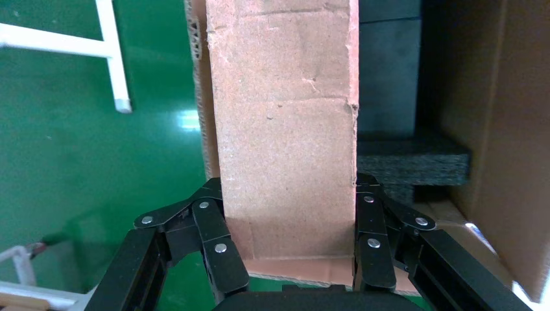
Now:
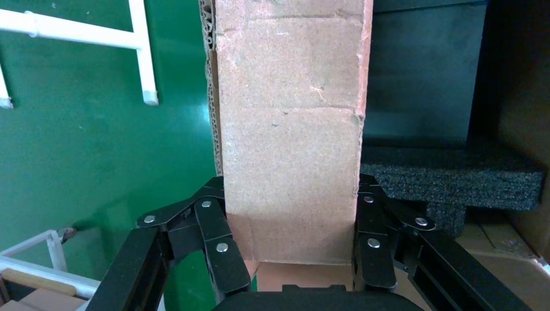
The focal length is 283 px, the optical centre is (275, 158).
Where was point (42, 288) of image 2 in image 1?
[11, 305]
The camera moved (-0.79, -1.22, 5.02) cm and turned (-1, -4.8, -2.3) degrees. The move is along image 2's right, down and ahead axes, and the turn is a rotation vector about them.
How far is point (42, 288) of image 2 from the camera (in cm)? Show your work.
In image 1: (11, 305)
Lens distortion: small
Corrected for the turn = (11, 305) rotated by (1, 4.8, 2.3) degrees = (49, 279)
Parallax in y = 279 - 288 = -9 px, too small to triangulate
Depth by eye: about 111.4 cm
